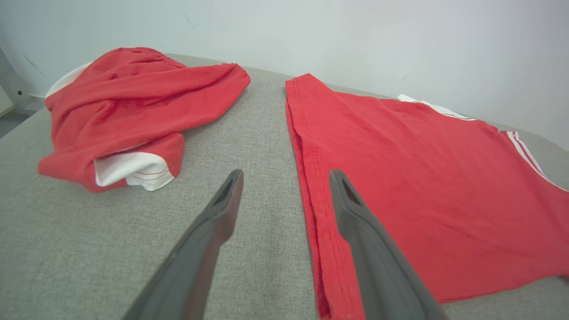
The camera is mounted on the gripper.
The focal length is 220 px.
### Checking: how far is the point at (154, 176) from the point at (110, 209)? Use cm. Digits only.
4.0

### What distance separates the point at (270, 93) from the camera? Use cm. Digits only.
32.1

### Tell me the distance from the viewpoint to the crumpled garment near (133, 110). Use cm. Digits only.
20.5

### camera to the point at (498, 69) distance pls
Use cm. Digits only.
56.7

